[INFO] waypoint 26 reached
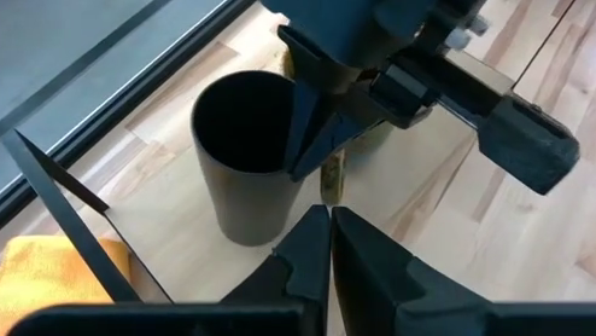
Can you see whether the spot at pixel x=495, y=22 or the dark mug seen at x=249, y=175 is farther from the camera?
The spot at pixel x=495, y=22, I'd say.
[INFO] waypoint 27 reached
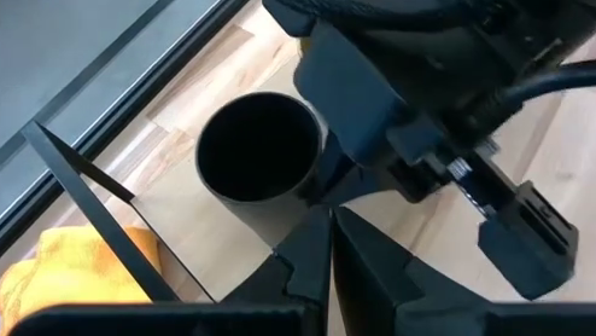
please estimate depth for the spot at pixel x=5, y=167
About 154.2 centimeters from the camera.
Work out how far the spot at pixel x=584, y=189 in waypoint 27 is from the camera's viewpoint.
I'd estimate 37.7 centimeters.
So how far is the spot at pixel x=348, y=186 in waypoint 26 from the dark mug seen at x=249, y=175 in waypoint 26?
I get 18.2 centimeters.
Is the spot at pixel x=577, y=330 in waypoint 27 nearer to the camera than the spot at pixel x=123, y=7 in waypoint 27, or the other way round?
It looks like the spot at pixel x=577, y=330 in waypoint 27 is nearer.
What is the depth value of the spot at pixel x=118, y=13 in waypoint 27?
Somewhere near 188.9 centimeters.
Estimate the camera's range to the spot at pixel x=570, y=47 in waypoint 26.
51.2 centimeters or so.
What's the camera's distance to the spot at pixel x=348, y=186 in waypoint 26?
37.4 centimeters or so.
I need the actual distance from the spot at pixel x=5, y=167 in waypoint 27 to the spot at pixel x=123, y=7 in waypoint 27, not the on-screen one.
Straight line: 92.5 centimeters.
